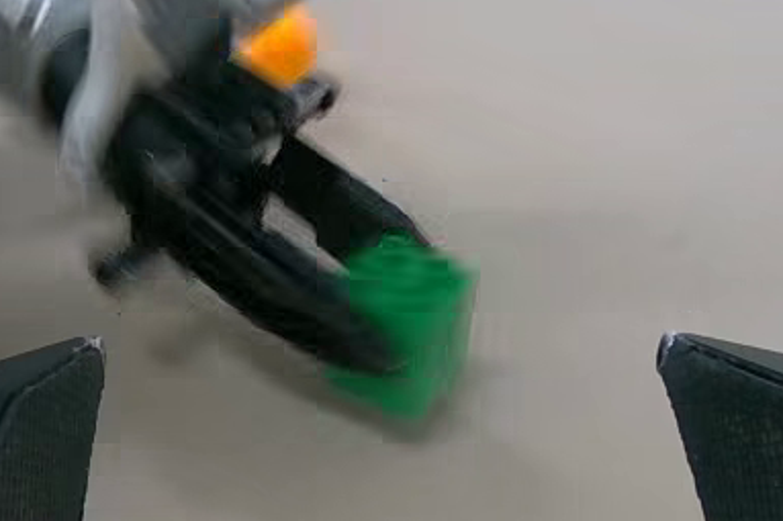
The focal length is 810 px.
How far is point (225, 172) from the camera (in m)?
0.24
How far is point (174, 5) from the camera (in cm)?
23.1
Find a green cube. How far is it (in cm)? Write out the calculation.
Pixel: (405, 285)
Endpoints: (390, 414), (416, 242)
Span in pixels = sqrt((416 - 390)**2 + (414 - 242)**2) = 174 px
Actual span ~ 5.3 cm
Depth = focal length * actual span / span in pixels = 810 * 5.3 / 174 = 24.7 cm
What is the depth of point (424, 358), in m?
0.23
